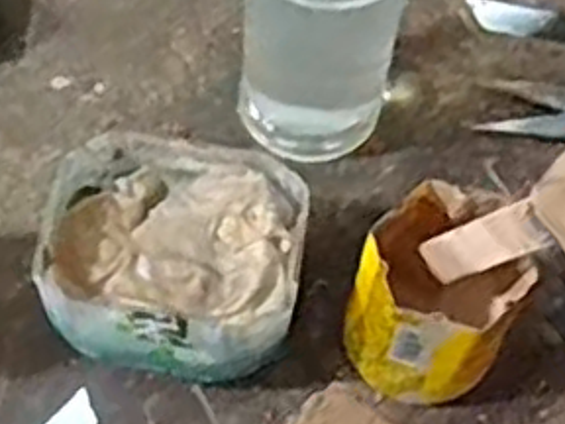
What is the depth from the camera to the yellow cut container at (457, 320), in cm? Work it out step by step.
Opposite edges: (434, 179), (434, 405)
True span across the view ≈ 8.8 cm
Span in the image = 405 - 179 = 226 px
Focal length ≈ 1130 px
Distance = focal length × true span / span in the image = 1130 × 8.8 / 226 = 44.0 cm
